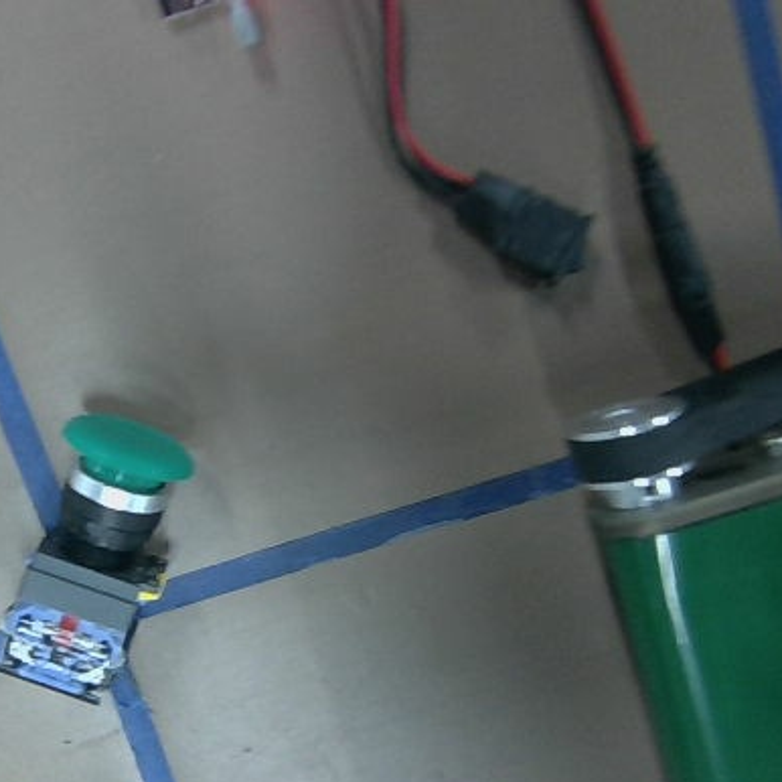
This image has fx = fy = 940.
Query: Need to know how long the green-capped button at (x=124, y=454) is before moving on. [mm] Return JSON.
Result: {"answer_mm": 38}
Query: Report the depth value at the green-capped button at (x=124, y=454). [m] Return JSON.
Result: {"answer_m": 0.258}
